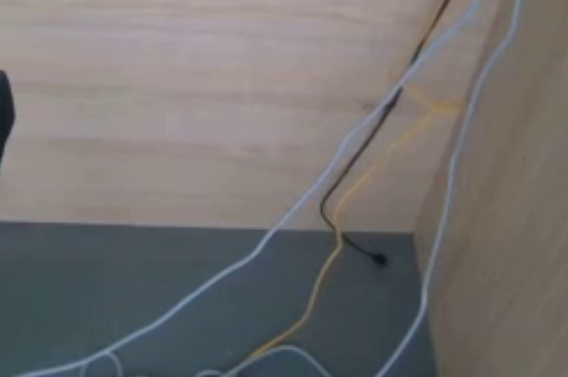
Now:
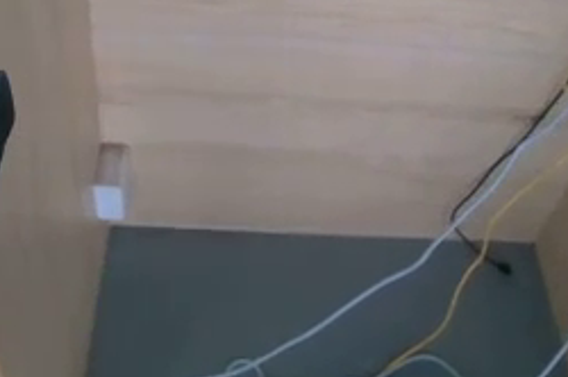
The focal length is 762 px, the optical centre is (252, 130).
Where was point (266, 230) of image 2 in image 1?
[141, 223]
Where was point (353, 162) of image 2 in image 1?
[212, 153]
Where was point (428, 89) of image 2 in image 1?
[270, 79]
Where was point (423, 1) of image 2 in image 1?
out of view
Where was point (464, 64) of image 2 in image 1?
[301, 53]
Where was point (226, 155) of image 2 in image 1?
[84, 147]
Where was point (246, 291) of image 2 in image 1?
[113, 284]
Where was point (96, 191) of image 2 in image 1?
out of view
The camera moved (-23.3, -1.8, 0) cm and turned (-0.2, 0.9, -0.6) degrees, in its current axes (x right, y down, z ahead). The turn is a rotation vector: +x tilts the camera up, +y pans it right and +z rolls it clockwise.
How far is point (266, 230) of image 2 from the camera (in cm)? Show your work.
In image 1: (141, 223)
Lens distortion: small
With the camera's turn undone = (141, 223) rotated by (0.2, -0.9, 0.6) degrees = (128, 219)
Parallax in x = 128 - 266 = -138 px
Pixels from centre = 128 - 252 = -124 px
Depth = (focal length * move right - pixels from centre * move ahead) / parallax = (762 * (-23.3) - (-124) * 0) / (-138) = (-17754.6 - 0) / (-138) = -17754.6 / (-138) = 128.7 cm
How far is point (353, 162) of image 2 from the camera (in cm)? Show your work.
In image 1: (212, 153)
Lens distortion: small
With the camera's turn undone = (212, 153) rotated by (0.2, -0.9, 0.6) degrees = (200, 150)
Parallax in x = 200 - 353 = -153 px
Pixels from centre = 200 - 252 = -52 px
Depth = (focal length * move right - pixels from centre * move ahead) / parallax = (762 * (-23.3) - (-52) * 0) / (-153) = (-17754.6 - 0) / (-153) = -17754.6 / (-153) = 116.0 cm
